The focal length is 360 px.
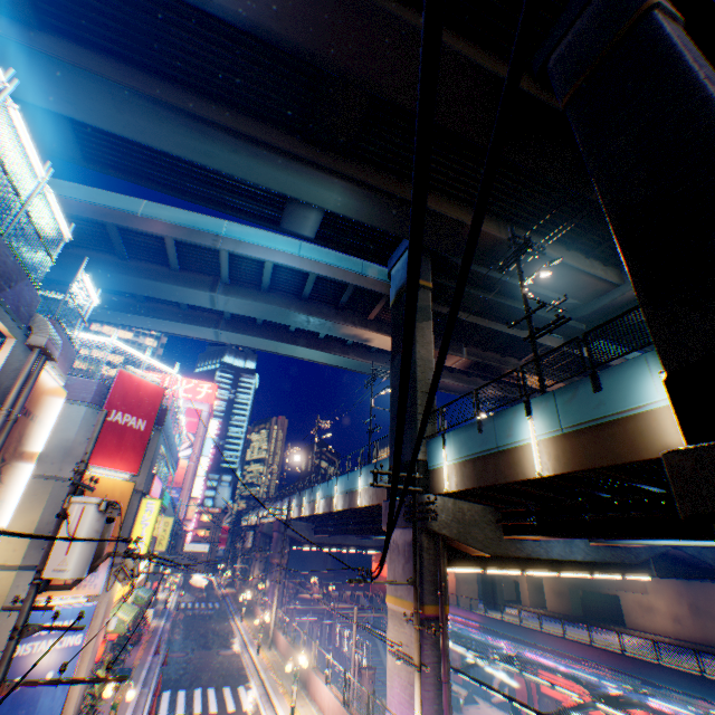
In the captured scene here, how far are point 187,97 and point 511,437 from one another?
20582 mm

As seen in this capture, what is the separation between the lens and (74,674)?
525 inches

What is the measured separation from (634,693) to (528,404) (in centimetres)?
1918

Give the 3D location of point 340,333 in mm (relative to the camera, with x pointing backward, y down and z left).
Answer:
(-30781, -2068, 1491)

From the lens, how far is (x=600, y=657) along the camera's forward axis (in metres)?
27.2

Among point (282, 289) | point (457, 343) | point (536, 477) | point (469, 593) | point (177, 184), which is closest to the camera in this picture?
point (536, 477)

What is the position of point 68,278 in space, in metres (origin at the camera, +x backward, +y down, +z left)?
(-26.09, -5.75, 21.08)

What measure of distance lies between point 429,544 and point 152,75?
24633mm

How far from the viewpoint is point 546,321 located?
27688 millimetres

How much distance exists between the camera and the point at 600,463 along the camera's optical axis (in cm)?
961

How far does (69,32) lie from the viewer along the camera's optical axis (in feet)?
50.4

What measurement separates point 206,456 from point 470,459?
6075cm

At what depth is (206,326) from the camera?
3123 centimetres

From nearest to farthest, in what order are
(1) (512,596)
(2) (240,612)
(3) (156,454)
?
(3) (156,454) < (2) (240,612) < (1) (512,596)

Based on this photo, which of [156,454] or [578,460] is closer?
[578,460]

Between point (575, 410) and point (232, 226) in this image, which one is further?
point (232, 226)

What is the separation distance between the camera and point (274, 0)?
12.9 metres

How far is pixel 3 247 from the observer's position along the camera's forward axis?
26.7ft

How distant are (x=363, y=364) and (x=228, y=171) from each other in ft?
69.9

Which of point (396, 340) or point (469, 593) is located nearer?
point (396, 340)

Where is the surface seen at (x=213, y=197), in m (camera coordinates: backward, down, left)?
(-22.64, -10.15, 9.09)

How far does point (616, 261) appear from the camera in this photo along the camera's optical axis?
2528 cm

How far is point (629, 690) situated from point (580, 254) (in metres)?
25.3
